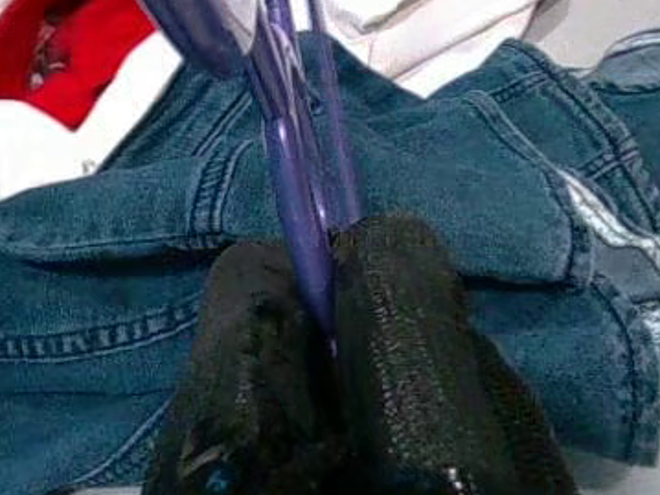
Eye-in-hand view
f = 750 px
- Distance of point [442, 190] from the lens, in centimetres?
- Depth: 23.8 cm.
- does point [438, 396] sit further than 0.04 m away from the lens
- Yes.
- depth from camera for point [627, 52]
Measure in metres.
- It's roughly 0.357 m from the lens.
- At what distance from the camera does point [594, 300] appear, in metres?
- Somewhere near 0.215 m.
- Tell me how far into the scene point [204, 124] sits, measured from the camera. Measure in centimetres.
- 30.1 cm or so.
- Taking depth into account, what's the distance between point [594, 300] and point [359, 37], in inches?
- Looks like 8.2 in.
